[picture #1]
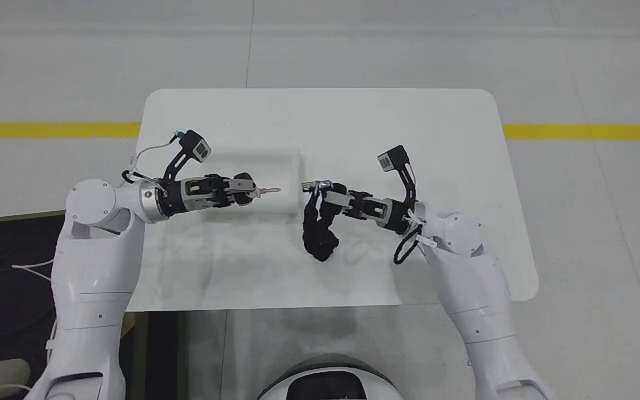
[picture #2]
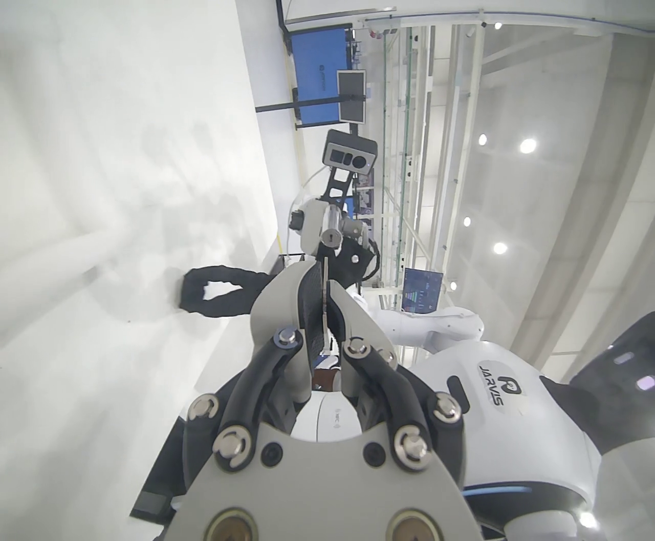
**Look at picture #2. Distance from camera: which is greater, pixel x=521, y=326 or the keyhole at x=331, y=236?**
Pixel x=521, y=326 lies farther out.

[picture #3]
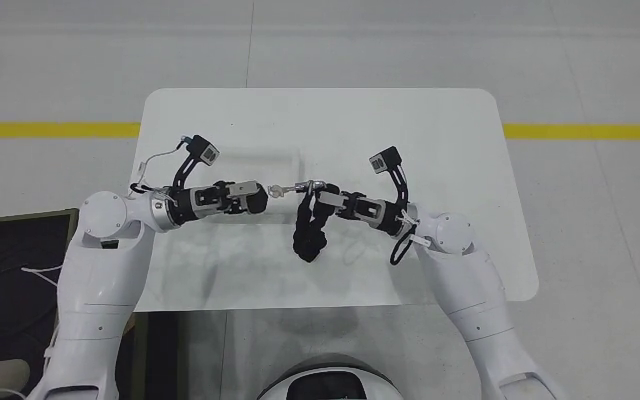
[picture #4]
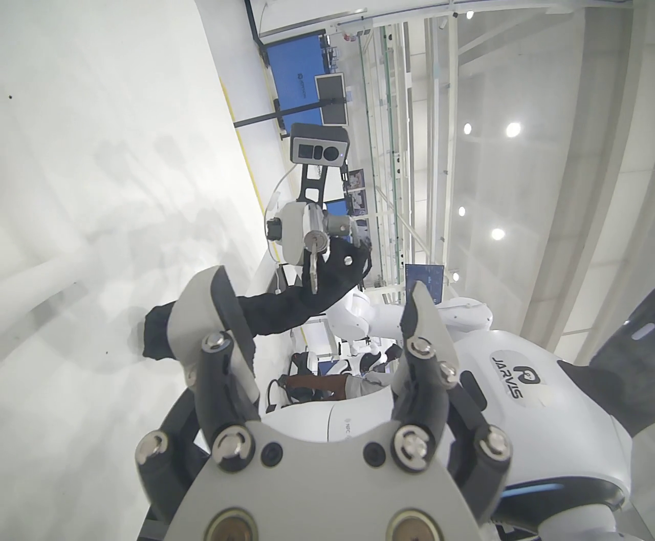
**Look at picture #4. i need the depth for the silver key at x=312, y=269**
About 0.6 ft.

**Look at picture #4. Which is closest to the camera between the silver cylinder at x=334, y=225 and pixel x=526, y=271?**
The silver cylinder at x=334, y=225 is closer.

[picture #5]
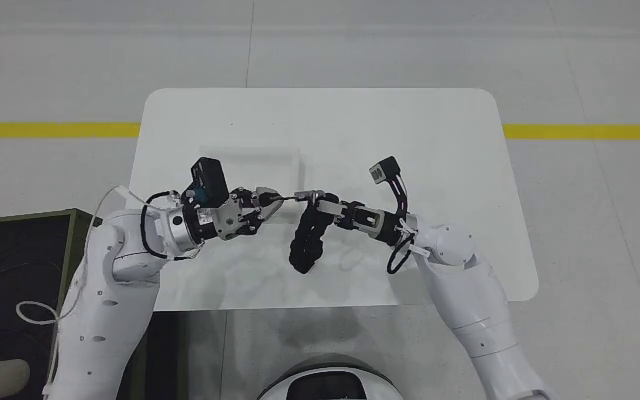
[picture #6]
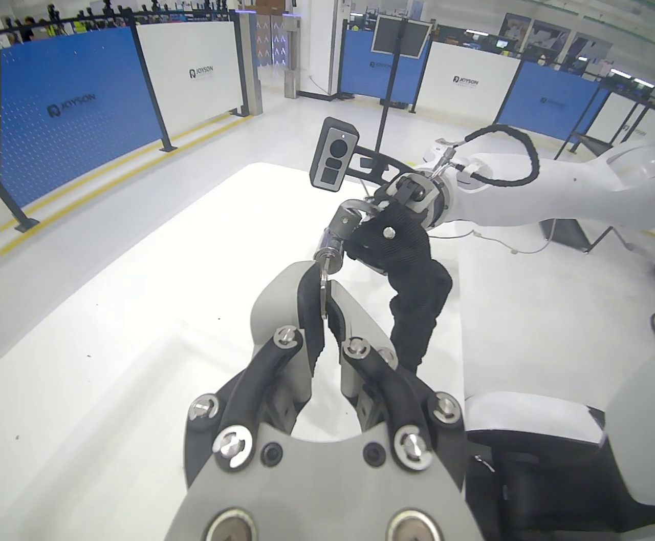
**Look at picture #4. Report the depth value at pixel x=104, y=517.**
Close to 0.6 ft.

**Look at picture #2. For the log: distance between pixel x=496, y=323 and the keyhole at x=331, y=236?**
I'd say 17.5 ft.

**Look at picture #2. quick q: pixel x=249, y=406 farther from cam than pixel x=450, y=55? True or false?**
false

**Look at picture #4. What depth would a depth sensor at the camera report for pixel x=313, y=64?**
11.5 ft or so.

